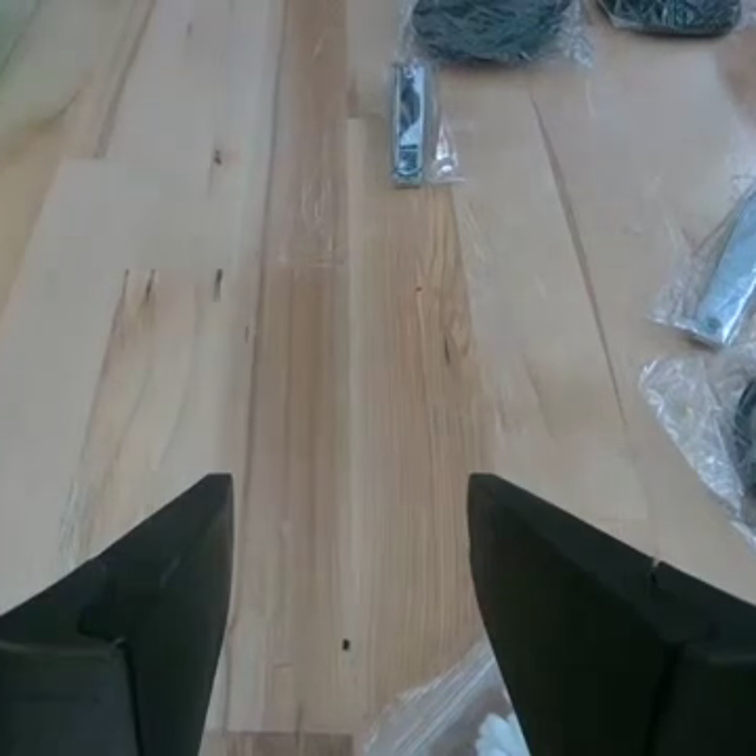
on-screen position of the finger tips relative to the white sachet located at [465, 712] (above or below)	above
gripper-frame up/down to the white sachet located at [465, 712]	down by 0.08 m
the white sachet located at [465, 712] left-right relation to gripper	right
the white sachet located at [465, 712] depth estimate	0.17 m
